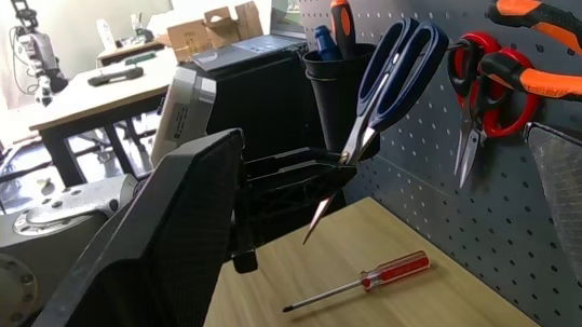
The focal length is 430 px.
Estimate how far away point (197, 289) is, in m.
0.075
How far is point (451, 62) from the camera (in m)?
0.355
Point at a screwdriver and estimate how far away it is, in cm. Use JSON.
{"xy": [387, 273], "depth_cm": 49.4}
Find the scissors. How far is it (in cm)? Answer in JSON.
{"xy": [394, 82], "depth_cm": 26.7}
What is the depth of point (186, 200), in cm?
7.3
